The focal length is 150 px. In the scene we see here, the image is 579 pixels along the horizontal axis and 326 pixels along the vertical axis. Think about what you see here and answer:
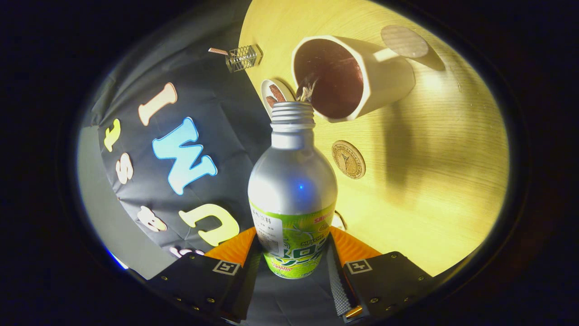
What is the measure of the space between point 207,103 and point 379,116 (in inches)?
29.72

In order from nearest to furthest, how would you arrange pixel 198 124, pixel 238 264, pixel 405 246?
pixel 238 264
pixel 405 246
pixel 198 124

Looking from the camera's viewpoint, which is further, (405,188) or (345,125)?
(345,125)

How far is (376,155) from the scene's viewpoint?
0.774ft

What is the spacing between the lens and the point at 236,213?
0.706m

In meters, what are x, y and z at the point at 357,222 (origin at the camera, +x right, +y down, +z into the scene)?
(0.214, 0.209, 0.439)

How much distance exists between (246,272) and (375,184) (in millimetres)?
288

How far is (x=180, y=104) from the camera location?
541mm

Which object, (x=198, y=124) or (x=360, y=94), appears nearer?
(x=360, y=94)

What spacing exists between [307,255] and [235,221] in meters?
0.722

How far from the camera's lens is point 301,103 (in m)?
0.084

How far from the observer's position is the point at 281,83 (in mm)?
325

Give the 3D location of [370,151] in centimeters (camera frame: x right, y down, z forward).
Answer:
(13.8, -3.5, 24.2)

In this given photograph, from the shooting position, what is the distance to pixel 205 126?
0.608 metres

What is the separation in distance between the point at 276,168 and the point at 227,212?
73.4 cm

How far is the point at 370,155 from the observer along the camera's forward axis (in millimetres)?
247

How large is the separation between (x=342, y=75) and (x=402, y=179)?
20.8 centimetres

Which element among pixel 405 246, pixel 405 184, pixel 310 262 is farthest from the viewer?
pixel 405 246

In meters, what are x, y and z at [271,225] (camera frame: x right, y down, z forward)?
(-0.015, 0.042, 0.090)

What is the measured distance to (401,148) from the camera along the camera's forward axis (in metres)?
0.179

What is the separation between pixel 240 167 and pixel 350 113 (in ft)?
2.153

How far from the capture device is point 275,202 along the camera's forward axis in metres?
0.082

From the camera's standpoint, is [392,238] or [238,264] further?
[392,238]
